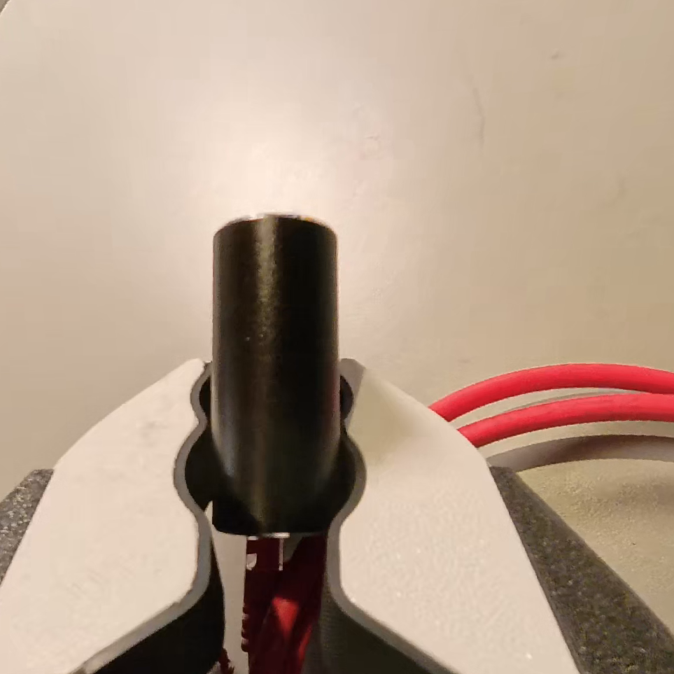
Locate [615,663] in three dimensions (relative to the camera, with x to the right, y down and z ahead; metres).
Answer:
(0.031, 0.038, 0.064)

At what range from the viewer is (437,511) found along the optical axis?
0.084 meters

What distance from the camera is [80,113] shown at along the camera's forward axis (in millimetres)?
263

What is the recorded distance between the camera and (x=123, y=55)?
0.275 metres

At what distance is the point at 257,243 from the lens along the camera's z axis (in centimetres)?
9.0

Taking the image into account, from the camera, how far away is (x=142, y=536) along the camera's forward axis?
0.244ft

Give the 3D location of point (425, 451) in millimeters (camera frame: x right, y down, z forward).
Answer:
(14, 21, 98)

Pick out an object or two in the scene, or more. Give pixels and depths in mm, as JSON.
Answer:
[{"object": "black switch", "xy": [272, 308], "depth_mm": 89}, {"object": "beige table", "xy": [472, 32], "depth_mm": 225}]

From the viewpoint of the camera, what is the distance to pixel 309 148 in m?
0.218

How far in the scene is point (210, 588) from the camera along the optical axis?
2.73 inches

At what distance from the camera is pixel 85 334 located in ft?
0.658
